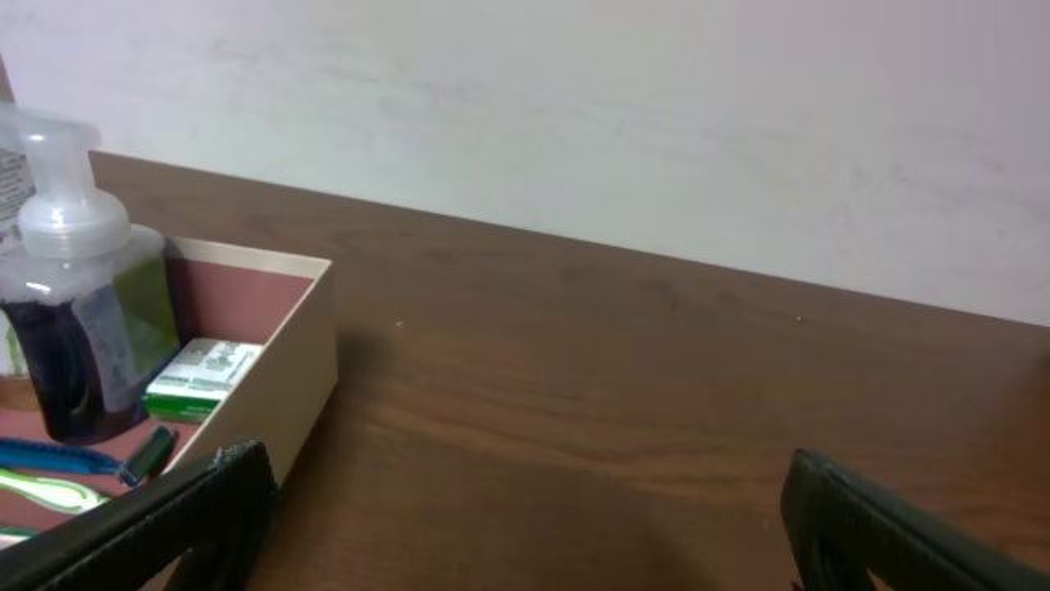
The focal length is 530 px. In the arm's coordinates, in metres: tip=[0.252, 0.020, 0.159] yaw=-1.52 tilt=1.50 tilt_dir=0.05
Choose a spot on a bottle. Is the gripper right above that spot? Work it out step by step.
Bottle: pixel (86, 302)
Where the gripper would land: below the image
Error right in the image ≈ -0.204 m
Error up in the image ≈ 0.150 m
Image right, in the arm's axes = (cos(yaw), sin(yaw)) = (cos(-1.52), sin(-1.52)) = (0.051, -0.999)
Image up, in the arm's axes = (-sin(yaw), cos(yaw)) = (0.999, 0.051)
Move = error right × image right + error up × image up = -0.204 × (0.051, -0.999) + 0.150 × (0.999, 0.051) = (0.139, 0.211) m
Goal = tip + move = (0.252, 0.020) + (0.139, 0.211) = (0.391, 0.231) m
Distance to move = √(0.139² + 0.211²) = 0.253 m
Lined up (within 0.02 m)? 0.253 ≥ 0.02, so no
